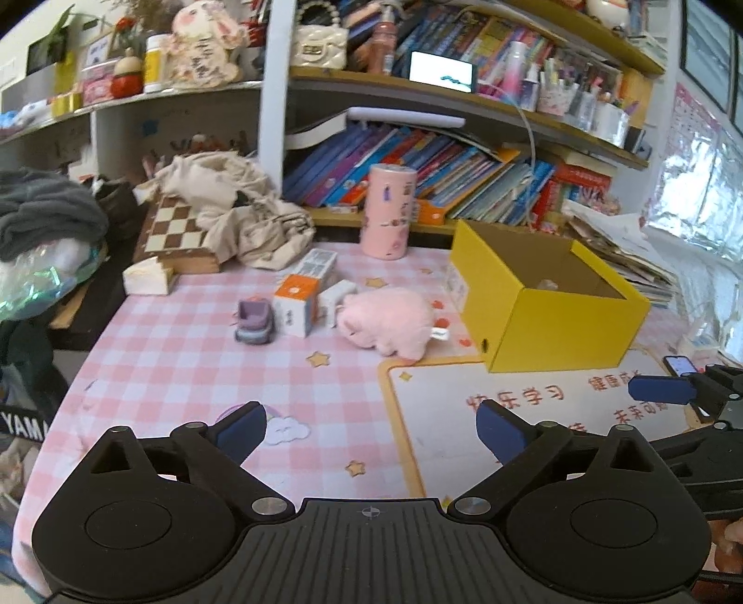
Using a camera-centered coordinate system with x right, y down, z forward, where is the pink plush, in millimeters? (22, -1, 369)
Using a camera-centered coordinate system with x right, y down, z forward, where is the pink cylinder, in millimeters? (27, -188, 573)
